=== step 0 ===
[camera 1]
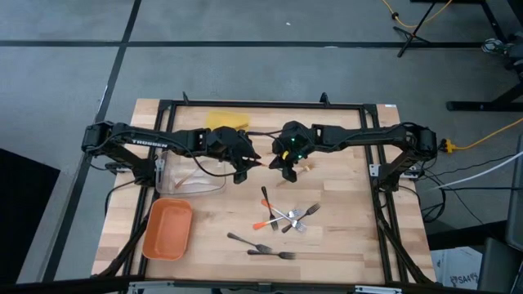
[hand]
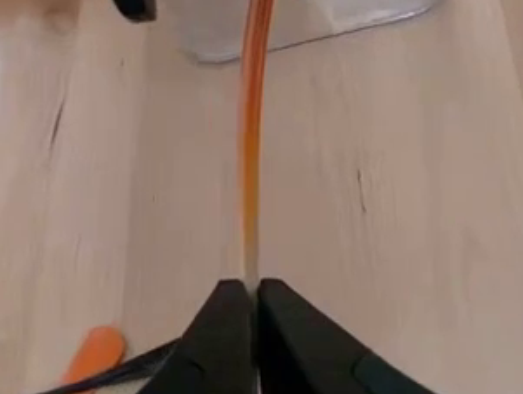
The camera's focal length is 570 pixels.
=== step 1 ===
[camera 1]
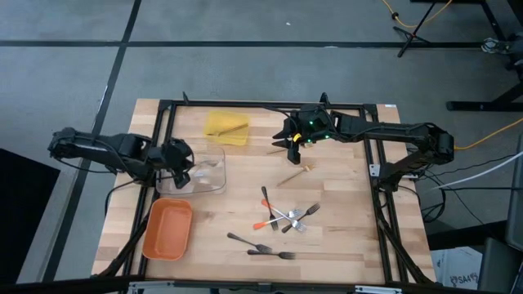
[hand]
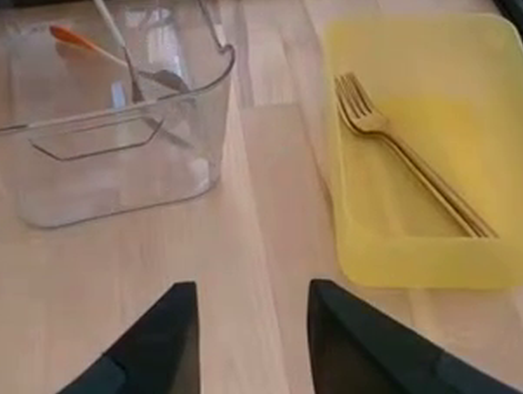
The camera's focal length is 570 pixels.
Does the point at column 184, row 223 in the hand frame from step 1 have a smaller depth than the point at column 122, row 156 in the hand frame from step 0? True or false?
false
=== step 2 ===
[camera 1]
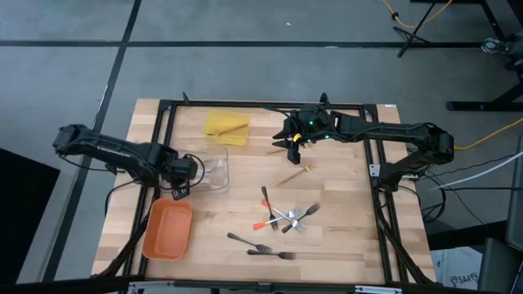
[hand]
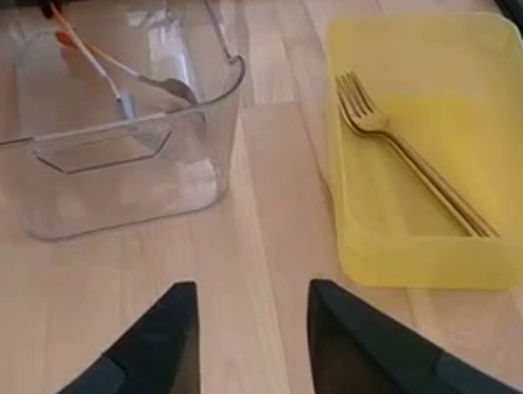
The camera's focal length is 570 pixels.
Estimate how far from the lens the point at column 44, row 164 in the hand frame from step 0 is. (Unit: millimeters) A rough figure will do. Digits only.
303
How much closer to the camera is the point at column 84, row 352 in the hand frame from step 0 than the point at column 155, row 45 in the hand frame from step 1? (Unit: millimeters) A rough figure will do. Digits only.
235
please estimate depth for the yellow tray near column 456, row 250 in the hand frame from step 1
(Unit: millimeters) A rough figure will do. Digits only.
313
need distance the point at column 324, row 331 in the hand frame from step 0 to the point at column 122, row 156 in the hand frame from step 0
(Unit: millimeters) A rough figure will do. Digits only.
233
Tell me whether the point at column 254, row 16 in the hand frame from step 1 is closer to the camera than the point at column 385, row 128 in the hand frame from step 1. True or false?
false
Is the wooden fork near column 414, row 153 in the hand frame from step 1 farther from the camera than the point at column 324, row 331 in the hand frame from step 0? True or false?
true
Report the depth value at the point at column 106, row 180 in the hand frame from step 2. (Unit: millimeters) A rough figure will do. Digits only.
333
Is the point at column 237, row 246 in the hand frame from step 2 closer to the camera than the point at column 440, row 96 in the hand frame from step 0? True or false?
false
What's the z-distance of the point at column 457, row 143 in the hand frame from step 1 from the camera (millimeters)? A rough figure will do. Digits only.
426
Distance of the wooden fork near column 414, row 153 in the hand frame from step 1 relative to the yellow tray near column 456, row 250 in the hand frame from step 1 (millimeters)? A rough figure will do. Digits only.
108
